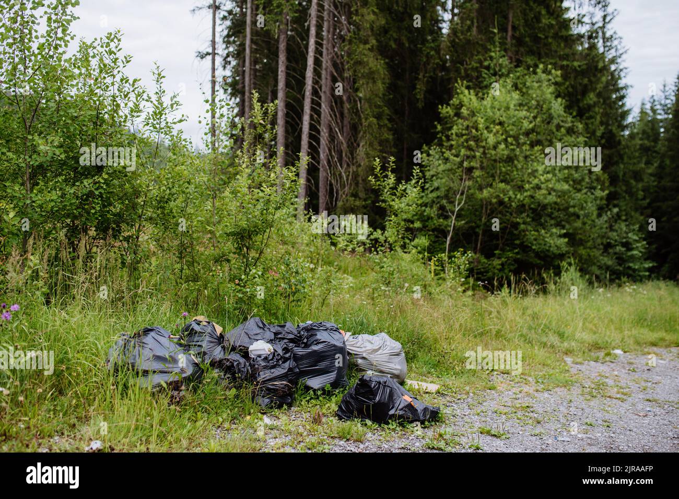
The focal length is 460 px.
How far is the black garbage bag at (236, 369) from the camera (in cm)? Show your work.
Endpoints: (219, 367), (249, 367)
True span: about 30.2 cm
Apparent span = 249 - 219 = 30 px
Distance from the camera = focal length * true span / apparent span = 460 * 30.2 / 30 = 463.1 cm
